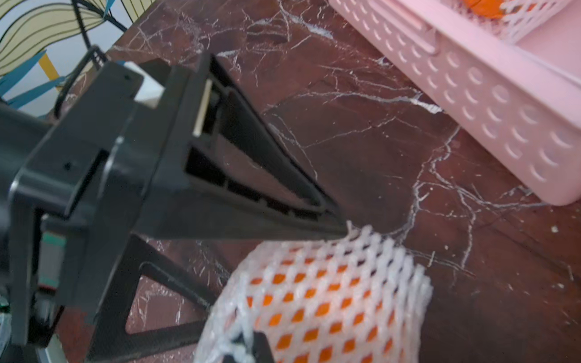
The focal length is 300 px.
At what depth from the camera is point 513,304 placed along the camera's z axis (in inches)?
6.59

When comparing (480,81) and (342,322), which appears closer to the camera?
(342,322)

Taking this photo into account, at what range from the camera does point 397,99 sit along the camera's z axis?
0.237m

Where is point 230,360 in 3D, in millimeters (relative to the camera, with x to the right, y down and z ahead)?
(-16, 44, 78)

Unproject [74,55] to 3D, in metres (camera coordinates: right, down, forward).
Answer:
(-0.349, -0.190, 0.434)

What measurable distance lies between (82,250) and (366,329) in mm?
98

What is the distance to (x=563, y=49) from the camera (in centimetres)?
21.8

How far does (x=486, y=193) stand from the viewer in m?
0.193

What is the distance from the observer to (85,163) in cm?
6.9

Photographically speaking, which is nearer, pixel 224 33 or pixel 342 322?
pixel 342 322

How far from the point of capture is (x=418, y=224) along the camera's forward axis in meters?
0.194

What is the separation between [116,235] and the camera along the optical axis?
6.7 cm

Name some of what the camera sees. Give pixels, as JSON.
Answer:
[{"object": "foam net", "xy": [335, 283]}]

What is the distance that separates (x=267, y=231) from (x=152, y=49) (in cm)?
37.4

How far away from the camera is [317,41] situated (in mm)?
288

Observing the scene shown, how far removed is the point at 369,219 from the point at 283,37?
197mm

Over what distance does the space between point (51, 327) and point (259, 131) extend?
114 millimetres

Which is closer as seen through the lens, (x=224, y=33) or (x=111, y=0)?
(x=224, y=33)
